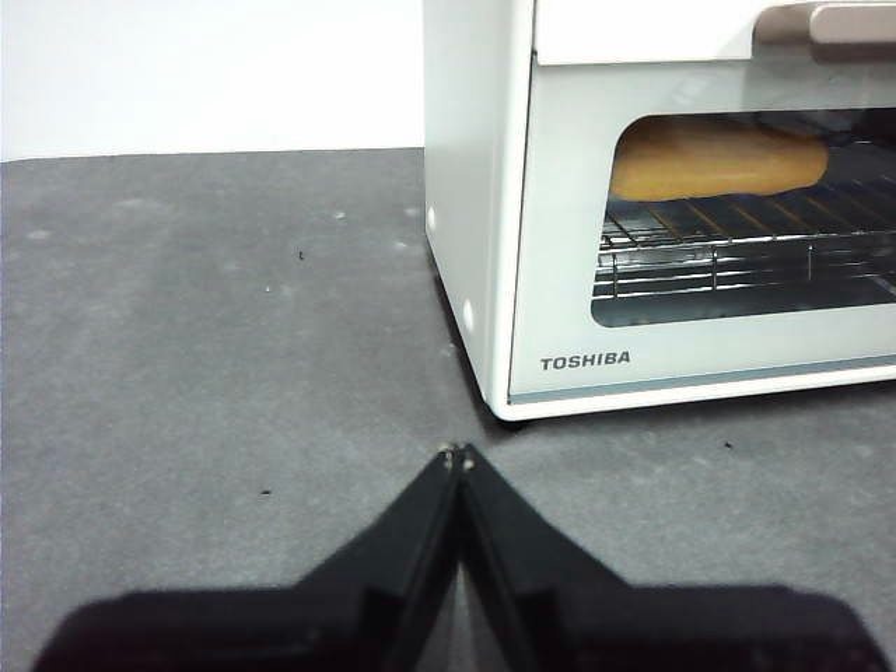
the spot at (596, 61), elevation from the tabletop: 0.176 meters.
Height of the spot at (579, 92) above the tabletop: 0.166 meters.
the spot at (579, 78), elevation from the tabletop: 0.171 meters.
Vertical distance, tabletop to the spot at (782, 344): 0.052 meters.
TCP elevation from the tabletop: 0.122 meters.
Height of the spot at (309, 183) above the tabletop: 0.000 meters.
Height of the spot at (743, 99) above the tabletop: 0.162 meters.
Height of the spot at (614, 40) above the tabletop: 0.182 meters.
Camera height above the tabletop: 0.215 meters.
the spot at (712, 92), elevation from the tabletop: 0.165 meters.
